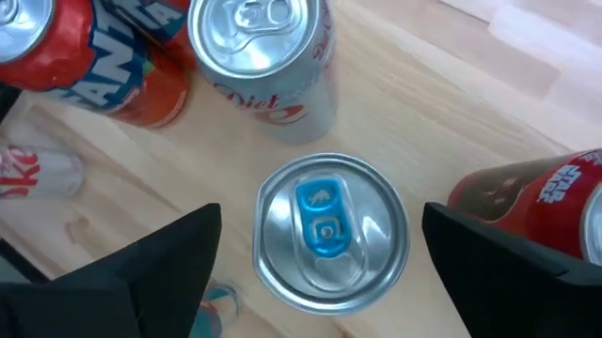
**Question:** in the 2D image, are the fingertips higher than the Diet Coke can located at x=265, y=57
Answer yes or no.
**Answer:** no

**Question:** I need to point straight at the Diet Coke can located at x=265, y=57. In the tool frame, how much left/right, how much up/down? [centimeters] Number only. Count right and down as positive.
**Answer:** [-2.5, -5.4]

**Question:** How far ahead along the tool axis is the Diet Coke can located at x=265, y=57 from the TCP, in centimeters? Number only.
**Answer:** 3.0

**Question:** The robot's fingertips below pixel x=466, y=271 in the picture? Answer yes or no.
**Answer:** no

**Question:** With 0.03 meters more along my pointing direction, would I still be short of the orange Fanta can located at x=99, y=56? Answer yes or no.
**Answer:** yes

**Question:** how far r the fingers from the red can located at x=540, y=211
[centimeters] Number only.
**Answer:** 7.9

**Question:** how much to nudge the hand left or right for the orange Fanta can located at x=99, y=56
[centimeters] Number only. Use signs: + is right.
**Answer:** -11.6

